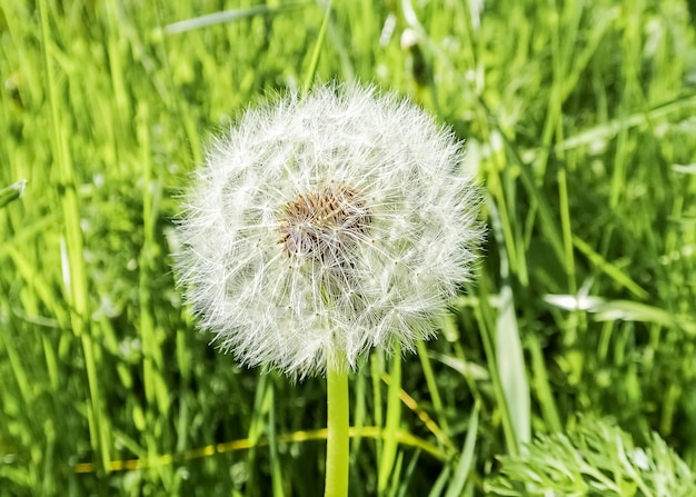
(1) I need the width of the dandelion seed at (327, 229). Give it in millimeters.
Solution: 48mm.
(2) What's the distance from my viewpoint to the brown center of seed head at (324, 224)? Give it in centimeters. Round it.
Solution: 19cm.
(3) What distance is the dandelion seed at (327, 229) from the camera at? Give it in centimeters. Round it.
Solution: 19cm.
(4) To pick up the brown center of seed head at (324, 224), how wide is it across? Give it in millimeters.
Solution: 14mm.
